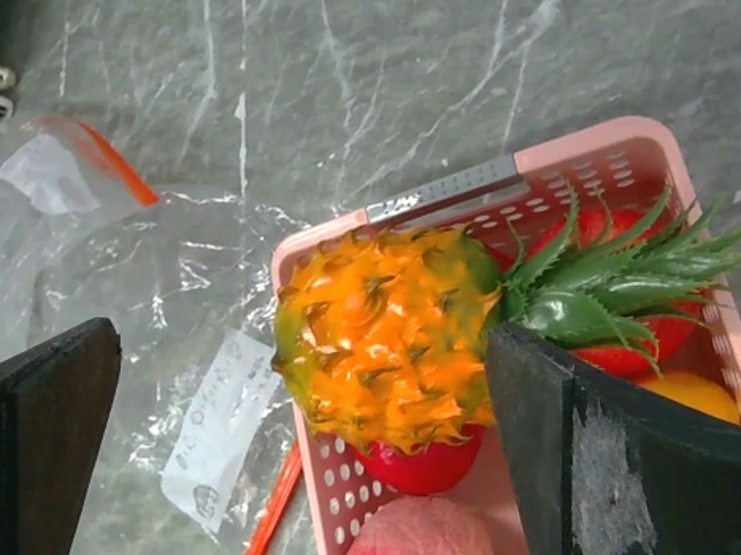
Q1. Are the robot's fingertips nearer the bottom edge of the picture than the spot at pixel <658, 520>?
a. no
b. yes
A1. a

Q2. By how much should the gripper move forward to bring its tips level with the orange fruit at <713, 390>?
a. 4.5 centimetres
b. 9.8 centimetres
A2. a

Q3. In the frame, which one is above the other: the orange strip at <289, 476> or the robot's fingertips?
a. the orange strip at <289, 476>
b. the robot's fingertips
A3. b

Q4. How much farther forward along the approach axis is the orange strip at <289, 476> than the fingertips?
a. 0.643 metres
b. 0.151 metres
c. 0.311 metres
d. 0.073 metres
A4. d

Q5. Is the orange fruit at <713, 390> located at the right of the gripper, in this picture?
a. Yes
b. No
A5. a

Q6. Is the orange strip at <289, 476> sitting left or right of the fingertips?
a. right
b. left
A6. b

